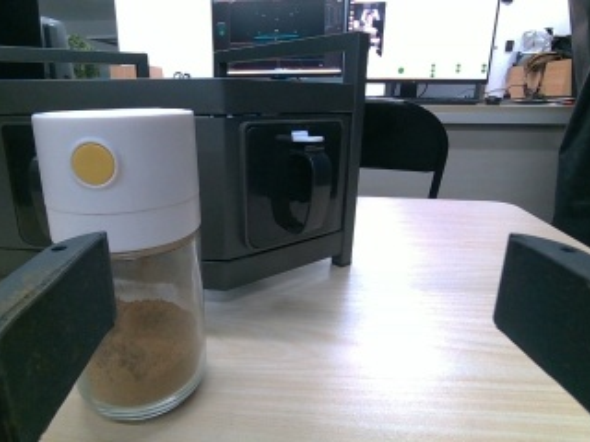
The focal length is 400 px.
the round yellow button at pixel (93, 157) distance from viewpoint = 162 mm
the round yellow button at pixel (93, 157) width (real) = 17 mm
